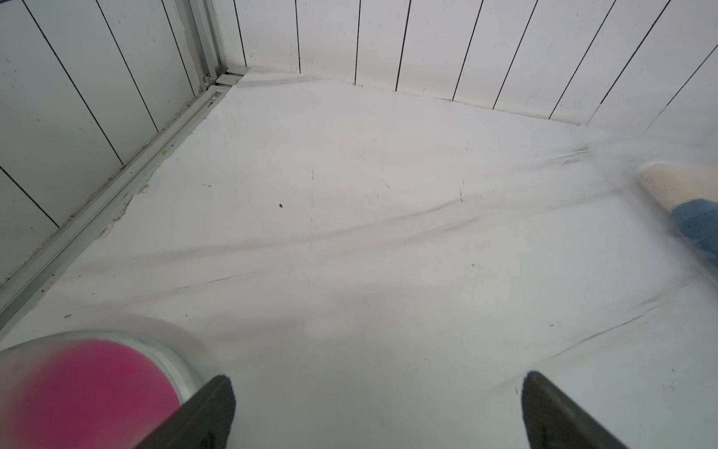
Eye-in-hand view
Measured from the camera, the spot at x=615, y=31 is 32.1cm away.
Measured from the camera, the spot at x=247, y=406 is 14.7cm away.
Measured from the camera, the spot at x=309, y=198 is 23.5cm away.
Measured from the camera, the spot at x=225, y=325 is 16.9cm away.
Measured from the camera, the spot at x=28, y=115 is 22.3cm away.
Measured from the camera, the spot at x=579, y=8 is 31.2cm away.
